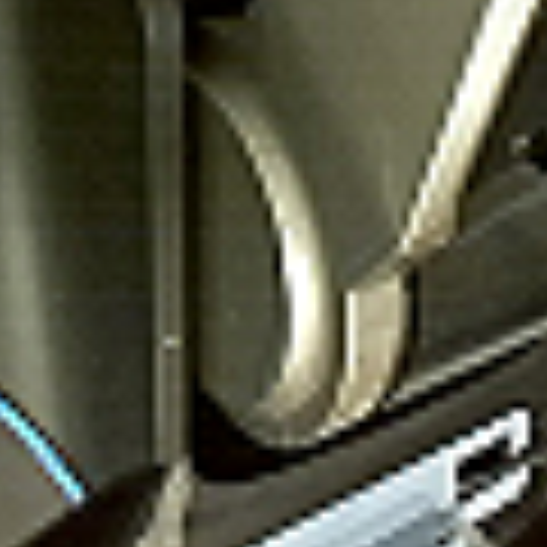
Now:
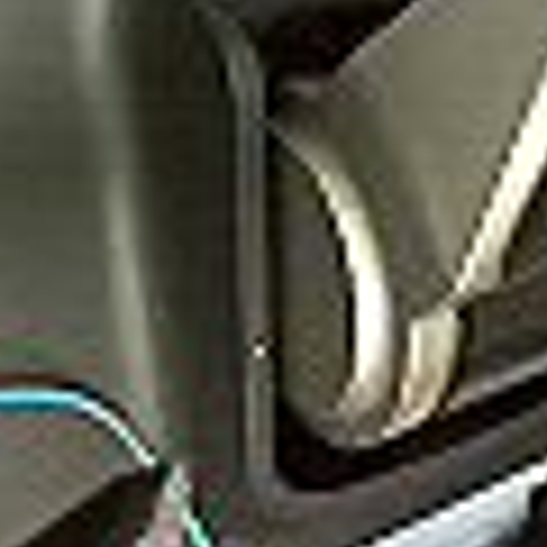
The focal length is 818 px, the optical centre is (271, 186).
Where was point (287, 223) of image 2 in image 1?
[207, 188]
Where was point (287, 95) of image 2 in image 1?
[202, 33]
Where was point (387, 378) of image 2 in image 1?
[321, 372]
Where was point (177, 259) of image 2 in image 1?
[78, 225]
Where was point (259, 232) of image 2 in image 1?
[175, 196]
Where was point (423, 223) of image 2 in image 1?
[370, 193]
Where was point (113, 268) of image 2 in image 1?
[2, 235]
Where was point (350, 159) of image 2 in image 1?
[284, 113]
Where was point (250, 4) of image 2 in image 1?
out of view
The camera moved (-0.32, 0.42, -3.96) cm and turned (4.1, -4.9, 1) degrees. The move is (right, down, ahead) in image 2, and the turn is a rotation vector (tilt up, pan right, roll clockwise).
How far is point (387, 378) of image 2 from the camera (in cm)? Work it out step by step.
Same point in image 1: (321, 372)
Lens distortion: small
Corrected for the turn = (321, 372) rotated by (-4.1, 4.9, -1) degrees = (397, 435)
Disparity in y = 435 − 378 = 57 px
Pixels from centre = 435 − 186 = 249 px
Depth = (focal length × move down − pixels from centre × move ahead) ÷ disparity = (818 × 0.42 − 249 × (-3.96)) ÷ 57 = (343.56 − (-986.04)) ÷ 57 = 1329.6 ÷ 57 = 23.3 cm
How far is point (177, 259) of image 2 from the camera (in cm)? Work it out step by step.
Same point in image 1: (78, 225)
Lens distortion: small
Corrected for the turn = (78, 225) rotated by (-4.1, 4.9, -1) degrees = (151, 286)
Disparity in y = 286 − 259 = 27 px
Pixels from centre = 286 − 186 = 100 px
Depth = (focal length × move down − pixels from centre × move ahead) ÷ disparity = (818 × 0.42 − 100 × (-3.96)) ÷ 27 = (343.56 − (-396)) ÷ 27 = 739.56 ÷ 27 = 27.4 cm
